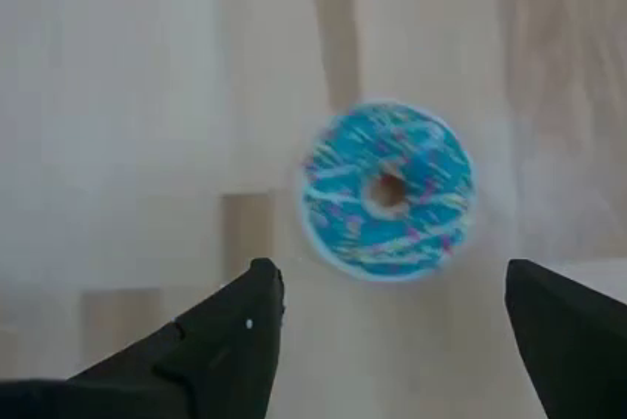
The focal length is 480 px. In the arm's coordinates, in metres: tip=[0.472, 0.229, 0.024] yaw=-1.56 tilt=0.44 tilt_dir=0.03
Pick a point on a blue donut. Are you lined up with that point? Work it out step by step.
Blue donut: at (383, 243)
Where the gripper would land: (392, 272)
Offset right in the image ≈ -0.002 m
Offset up in the image ≈ 0.007 m
Image right, in the arm's axes = (cos(yaw), sin(yaw)) = (cos(-1.56), sin(-1.56)) = (0.011, -1.000)
Image up, in the arm's axes = (-sin(yaw), cos(yaw)) = (1.000, 0.011)
Move = offset right × image right + offset up × image up = -0.002 × (0.011, -1.000) + 0.007 × (1.000, 0.011) = (0.007, 0.002) m
New position = tip + move = (0.472, 0.229) + (0.007, 0.002) = (0.479, 0.231) m
Distance to move = √(0.007² + 0.002²) = 0.007 m
Lined up (within 0.02 m)? 0.007 < 0.02, so yes
